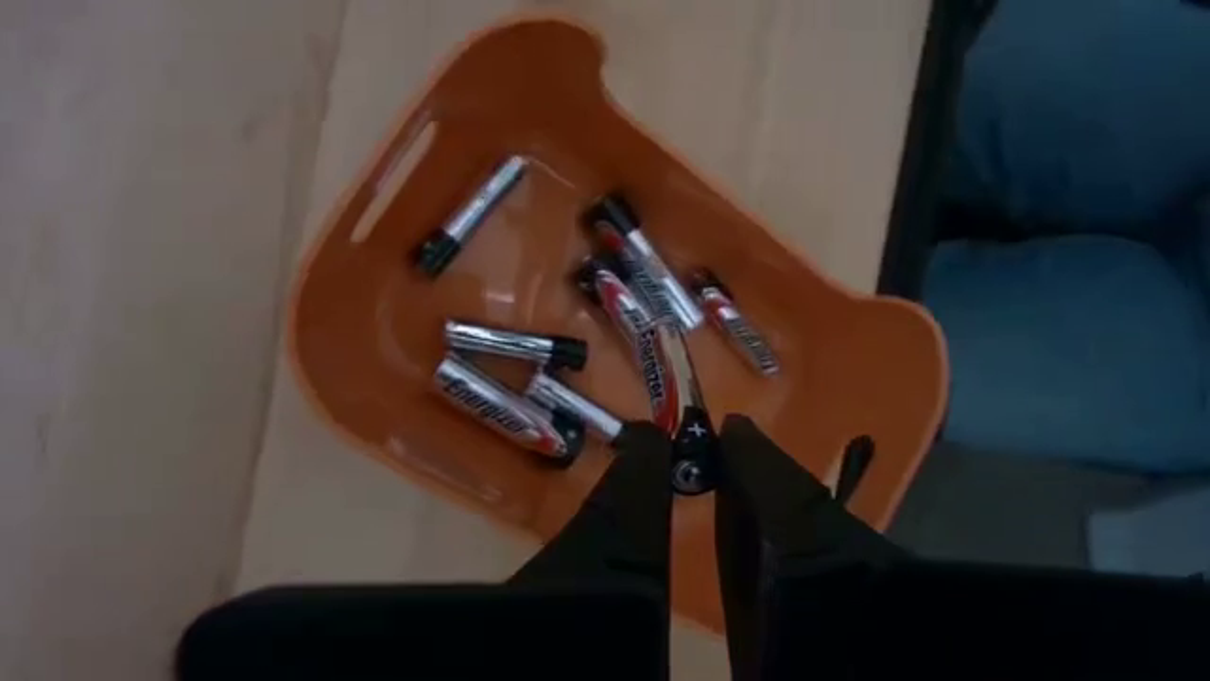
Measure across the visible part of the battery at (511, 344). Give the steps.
Actual size ≈ 4.2 cm
Endpoints: (445, 335), (587, 356)
Size in the image = √((587 - 445)² + (356 - 335)²) = 144 px
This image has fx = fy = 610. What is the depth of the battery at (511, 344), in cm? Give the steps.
Depth = focal length × actual size / size in the image = 610 × 4.2 / 144 = 17.8 cm
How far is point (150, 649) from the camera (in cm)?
16.6
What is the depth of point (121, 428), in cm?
16.1
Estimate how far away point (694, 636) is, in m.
0.215
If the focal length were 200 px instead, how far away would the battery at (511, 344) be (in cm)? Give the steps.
Depth = focal length × actual size / size in the image = 200 × 4.2 / 144 = 5.8 cm
